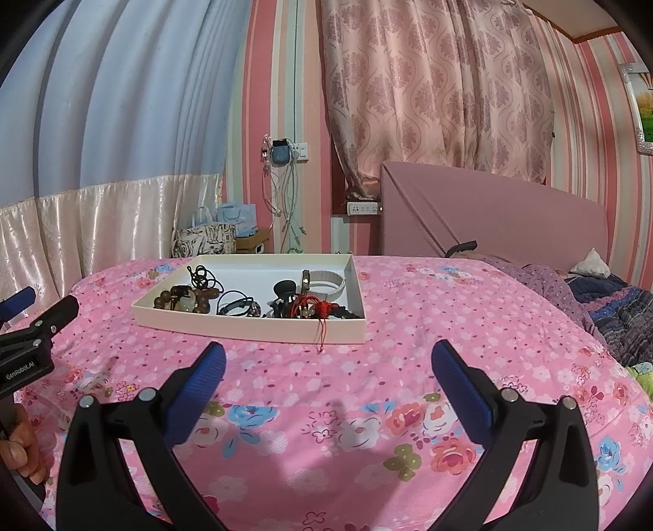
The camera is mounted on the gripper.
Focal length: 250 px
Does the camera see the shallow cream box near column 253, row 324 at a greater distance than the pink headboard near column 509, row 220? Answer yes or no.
no
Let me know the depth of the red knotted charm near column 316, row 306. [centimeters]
31.1cm
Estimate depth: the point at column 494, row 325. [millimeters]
284mm
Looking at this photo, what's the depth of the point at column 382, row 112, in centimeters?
99.4cm
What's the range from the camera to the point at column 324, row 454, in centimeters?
14.6cm
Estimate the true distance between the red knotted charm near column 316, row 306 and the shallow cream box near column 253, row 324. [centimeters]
8.1cm
